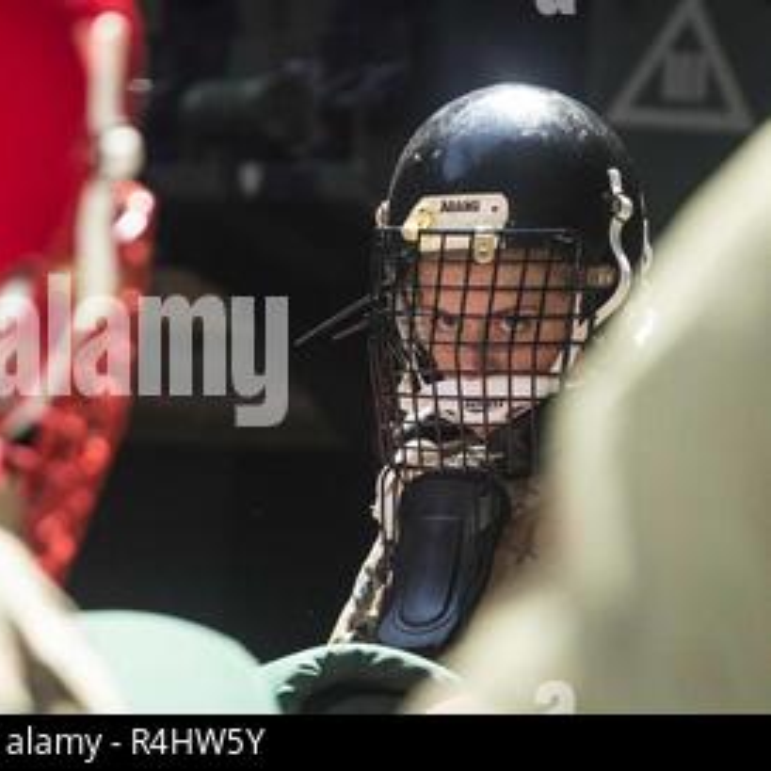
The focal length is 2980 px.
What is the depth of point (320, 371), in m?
2.855
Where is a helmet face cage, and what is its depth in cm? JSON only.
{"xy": [475, 343], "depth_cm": 269.8}
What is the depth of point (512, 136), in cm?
271.2
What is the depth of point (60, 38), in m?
2.109
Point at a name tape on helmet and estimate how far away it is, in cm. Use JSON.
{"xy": [458, 221], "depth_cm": 271.0}
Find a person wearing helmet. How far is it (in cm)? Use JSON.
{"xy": [473, 374], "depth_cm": 269.7}
